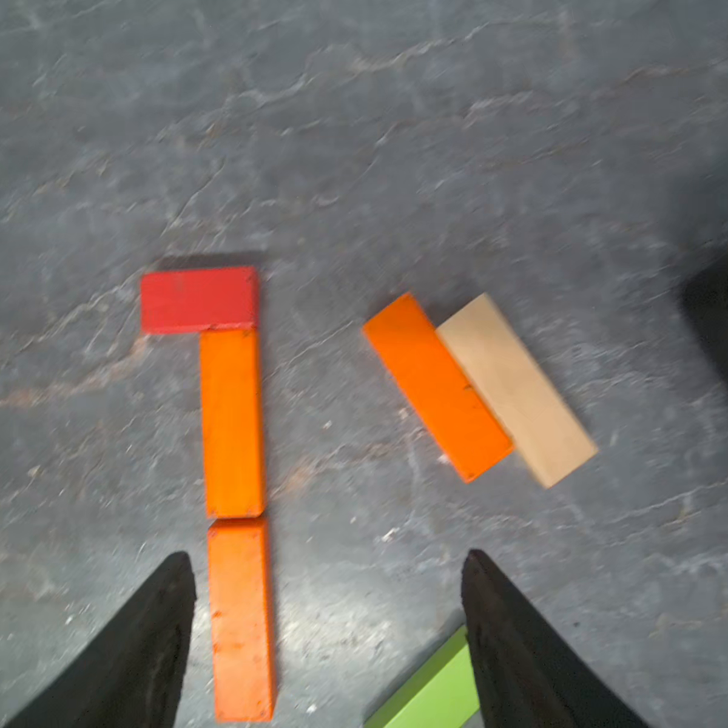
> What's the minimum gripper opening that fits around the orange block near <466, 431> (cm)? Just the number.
3.0
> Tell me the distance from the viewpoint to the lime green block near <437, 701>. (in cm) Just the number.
20.1
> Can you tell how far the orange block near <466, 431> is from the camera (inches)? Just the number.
8.0
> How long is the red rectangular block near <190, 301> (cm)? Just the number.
6.4
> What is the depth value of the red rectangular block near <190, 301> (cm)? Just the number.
21.7
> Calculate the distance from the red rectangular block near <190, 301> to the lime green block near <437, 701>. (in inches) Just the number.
8.9
